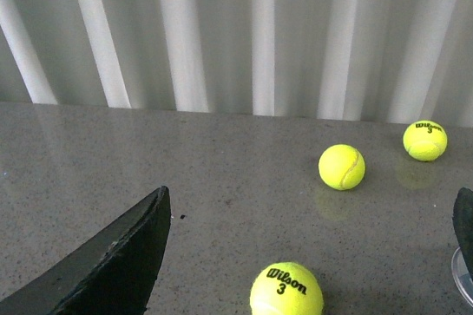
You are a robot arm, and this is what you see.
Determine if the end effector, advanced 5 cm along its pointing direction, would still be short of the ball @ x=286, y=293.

Yes.

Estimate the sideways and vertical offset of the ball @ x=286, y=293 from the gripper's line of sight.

Left: 0.0 cm / down: 20.8 cm.

